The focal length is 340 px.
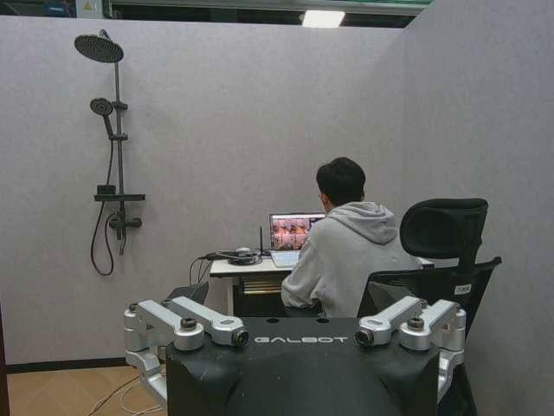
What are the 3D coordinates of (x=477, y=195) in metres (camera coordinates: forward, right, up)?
(1.587, 0.955, 0.074)

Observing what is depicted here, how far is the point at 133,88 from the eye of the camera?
2107mm

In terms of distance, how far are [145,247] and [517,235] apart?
6.537 feet

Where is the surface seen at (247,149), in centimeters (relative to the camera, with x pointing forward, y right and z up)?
(220.2, -17.2, 39.8)

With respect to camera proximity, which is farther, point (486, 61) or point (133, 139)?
point (133, 139)

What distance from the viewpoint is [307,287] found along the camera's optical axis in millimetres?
1234

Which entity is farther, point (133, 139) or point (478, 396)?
point (133, 139)

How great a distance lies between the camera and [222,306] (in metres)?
2.203

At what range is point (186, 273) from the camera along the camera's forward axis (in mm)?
2229

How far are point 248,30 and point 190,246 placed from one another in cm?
140.8

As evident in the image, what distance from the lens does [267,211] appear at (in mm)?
2245

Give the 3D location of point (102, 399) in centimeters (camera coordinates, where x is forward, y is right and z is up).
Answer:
(189.6, -96.2, -105.6)

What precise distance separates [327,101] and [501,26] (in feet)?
3.323

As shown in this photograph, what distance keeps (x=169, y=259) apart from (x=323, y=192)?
4.174ft

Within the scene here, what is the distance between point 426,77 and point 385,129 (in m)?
0.402

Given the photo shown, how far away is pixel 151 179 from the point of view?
216.1 centimetres

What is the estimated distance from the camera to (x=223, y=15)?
5066mm

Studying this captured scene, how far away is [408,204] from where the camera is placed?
2.204m

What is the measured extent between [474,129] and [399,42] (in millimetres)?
976

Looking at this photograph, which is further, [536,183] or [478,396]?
[478,396]

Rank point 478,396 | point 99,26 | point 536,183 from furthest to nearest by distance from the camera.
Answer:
point 99,26, point 478,396, point 536,183

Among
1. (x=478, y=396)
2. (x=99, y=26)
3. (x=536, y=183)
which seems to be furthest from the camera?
(x=99, y=26)

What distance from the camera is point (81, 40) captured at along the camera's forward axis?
1664mm
